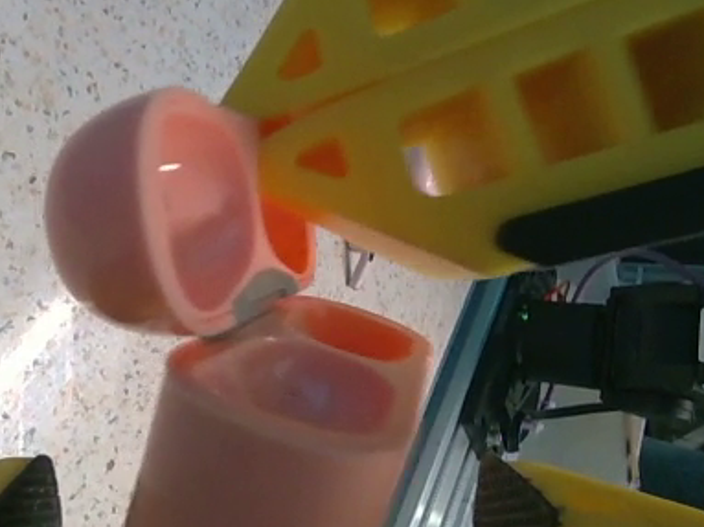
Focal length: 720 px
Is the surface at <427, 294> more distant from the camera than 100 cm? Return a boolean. False
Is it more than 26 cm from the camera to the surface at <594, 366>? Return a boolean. True
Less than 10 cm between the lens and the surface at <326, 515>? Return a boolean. True
